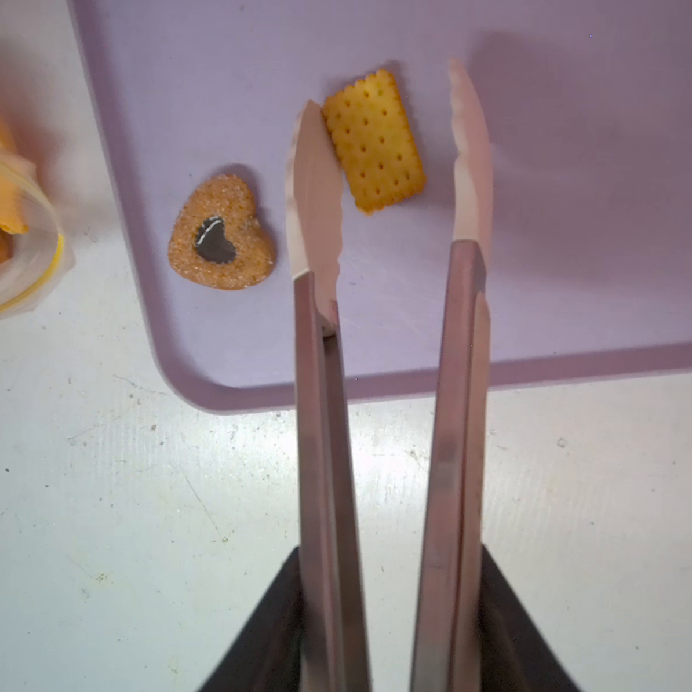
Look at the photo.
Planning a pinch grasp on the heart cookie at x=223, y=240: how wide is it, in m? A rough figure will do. 0.05 m
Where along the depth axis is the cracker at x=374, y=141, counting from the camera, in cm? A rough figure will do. 17 cm
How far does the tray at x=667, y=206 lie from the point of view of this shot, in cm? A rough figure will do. 17 cm
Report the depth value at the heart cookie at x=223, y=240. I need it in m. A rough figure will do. 0.19 m
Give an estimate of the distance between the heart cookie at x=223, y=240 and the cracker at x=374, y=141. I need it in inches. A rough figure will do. 3 in
